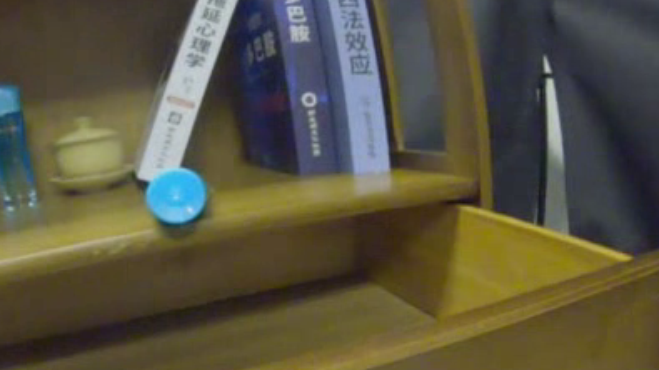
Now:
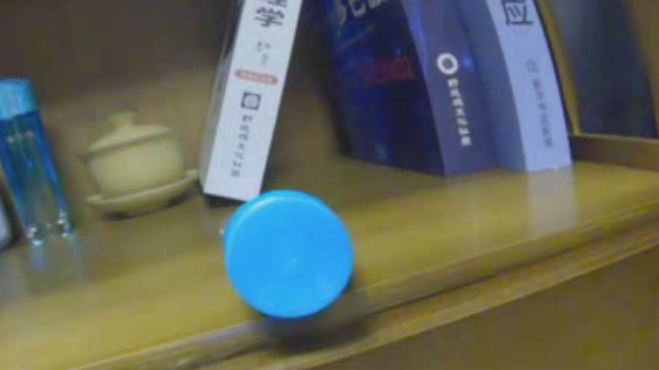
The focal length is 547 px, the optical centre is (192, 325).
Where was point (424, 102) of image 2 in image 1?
[290, 125]
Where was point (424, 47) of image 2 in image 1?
[294, 88]
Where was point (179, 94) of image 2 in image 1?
[126, 106]
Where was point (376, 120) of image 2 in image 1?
[264, 136]
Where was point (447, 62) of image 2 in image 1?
[309, 99]
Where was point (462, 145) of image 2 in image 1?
[314, 155]
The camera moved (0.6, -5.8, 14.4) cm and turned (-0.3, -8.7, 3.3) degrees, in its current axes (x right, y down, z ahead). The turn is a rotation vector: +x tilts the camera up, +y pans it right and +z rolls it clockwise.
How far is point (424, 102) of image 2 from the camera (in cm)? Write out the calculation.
In image 1: (290, 125)
Lens distortion: too large to triangulate
Depth ≈ 25.3 cm
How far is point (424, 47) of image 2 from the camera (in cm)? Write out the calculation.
In image 1: (294, 88)
Lens distortion: too large to triangulate
Depth ≈ 23.3 cm
